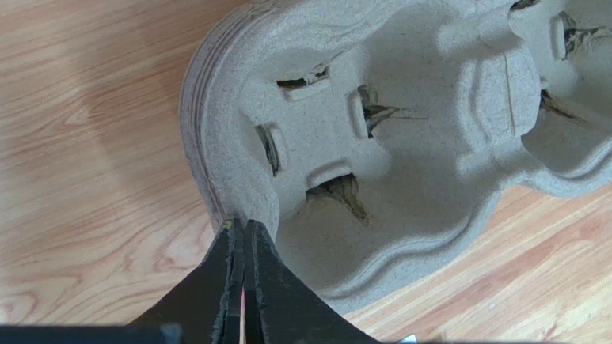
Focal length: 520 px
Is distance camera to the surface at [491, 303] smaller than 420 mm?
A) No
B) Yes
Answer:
B
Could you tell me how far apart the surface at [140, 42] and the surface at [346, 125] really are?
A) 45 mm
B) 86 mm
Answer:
B
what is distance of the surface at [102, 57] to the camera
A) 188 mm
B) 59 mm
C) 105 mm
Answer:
A
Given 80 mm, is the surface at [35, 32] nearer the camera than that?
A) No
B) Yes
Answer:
A
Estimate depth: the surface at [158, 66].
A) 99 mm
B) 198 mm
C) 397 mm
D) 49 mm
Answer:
B
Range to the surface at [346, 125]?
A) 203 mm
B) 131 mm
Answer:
A
